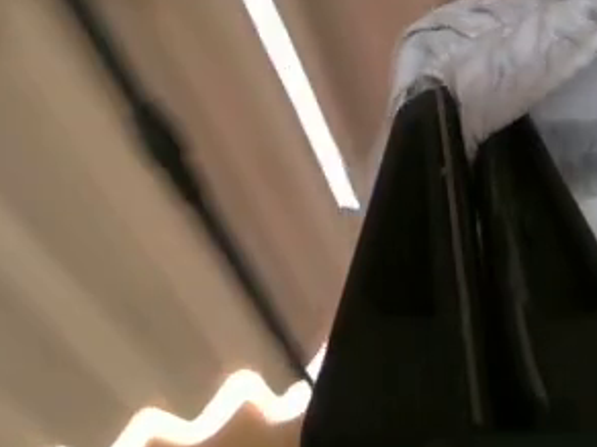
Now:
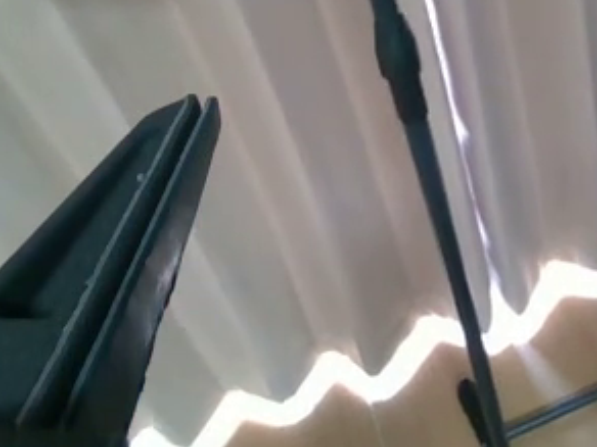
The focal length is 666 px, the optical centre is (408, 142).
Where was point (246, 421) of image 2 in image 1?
[155, 439]
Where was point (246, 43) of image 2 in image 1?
[90, 88]
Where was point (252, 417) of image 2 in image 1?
[163, 433]
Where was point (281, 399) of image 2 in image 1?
[190, 416]
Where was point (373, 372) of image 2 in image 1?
[282, 391]
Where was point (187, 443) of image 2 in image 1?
out of view
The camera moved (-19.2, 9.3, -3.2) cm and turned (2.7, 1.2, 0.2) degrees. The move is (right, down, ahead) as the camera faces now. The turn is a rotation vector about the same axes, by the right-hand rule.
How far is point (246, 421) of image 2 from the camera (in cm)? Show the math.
Match in image 1: (155, 439)
Lens distortion: small
Without the rotation = (155, 439) rotated by (-2.7, -1.2, -0.2) degrees = (134, 481)
Disparity in x = 134 - 246 = -112 px
Pixels from centre = 134 - 408 = -274 px
Depth = (focal length · move right - pixels from centre · move ahead) / disparity = (666 · (-19.2) - (-274) · (-3.2)) / (-112) = (-12787.2 - 876.8) / (-112) = -13664 / (-112) = 122.0 cm
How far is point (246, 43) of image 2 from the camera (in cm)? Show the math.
Match in image 1: (90, 88)
Lens distortion: small
Without the rotation = (90, 88) rotated by (-2.7, -1.2, -0.2) degrees = (73, 120)
Disparity in x = 73 - 246 = -173 px
Pixels from centre = 73 - 408 = -335 px
Depth = (focal length · move right - pixels from centre · move ahead) / disparity = (666 · (-19.2) - (-335) · (-3.2)) / (-173) = (-12787.2 - 1072) / (-173) = -13859.2 / (-173) = 80.1 cm
